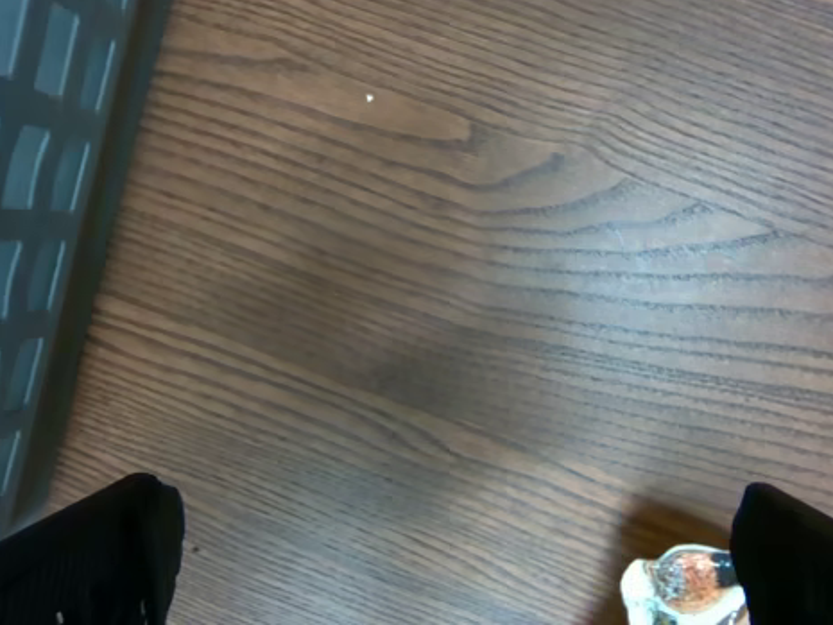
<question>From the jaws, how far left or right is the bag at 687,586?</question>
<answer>Right by 10.0 centimeters</answer>
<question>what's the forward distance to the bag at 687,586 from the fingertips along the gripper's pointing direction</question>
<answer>Around 9.5 centimeters</answer>
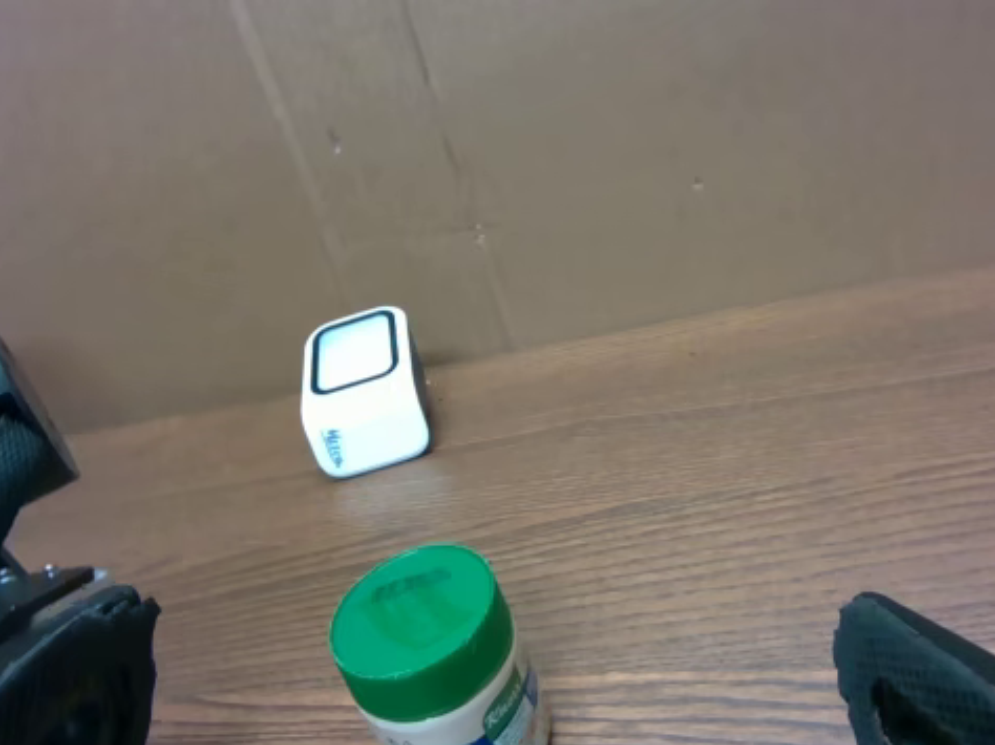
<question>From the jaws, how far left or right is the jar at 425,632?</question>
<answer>Left by 3.2 centimeters</answer>
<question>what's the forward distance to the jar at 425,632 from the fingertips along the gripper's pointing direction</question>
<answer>Around 11.0 centimeters</answer>
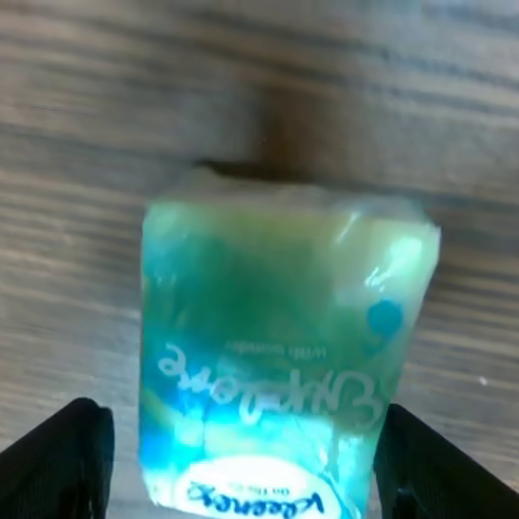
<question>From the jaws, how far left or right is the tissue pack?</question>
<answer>Right by 0.8 centimeters</answer>
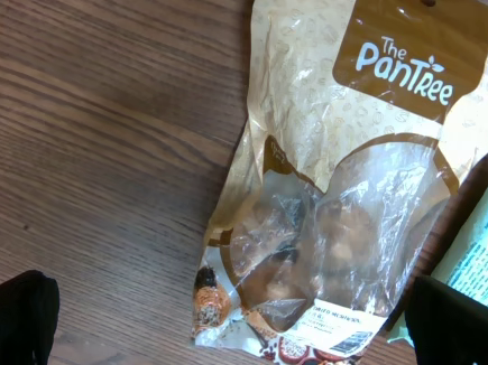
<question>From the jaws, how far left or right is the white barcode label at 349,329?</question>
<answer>Right by 6.6 centimeters</answer>
